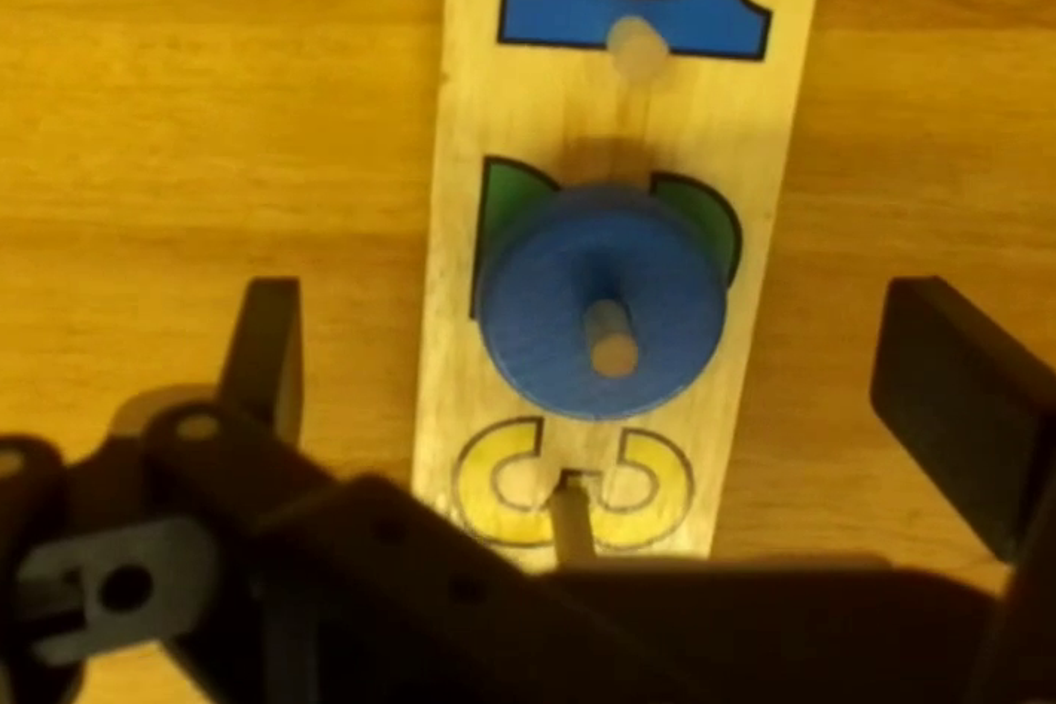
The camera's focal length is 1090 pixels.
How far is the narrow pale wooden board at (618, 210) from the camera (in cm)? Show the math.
Physical size ≈ 5.5 cm
Opposite edges: (431, 198), (772, 221)
Apparent size = √((772 - 431)² + (221 - 198)²) = 342 px
Depth = focal length × physical size / apparent size = 1090 × 5.5 / 342 = 17.5 cm
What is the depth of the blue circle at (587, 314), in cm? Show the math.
Physical size ≈ 3.7 cm
Opposite edges: (506, 377), (697, 231)
Apparent size = √((697 - 506)² + (377 - 231)²) = 240 px
Depth = focal length × physical size / apparent size = 1090 × 3.7 / 240 = 16.8 cm
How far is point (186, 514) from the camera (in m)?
0.106
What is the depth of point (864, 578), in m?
0.096
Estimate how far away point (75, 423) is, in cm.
19.9
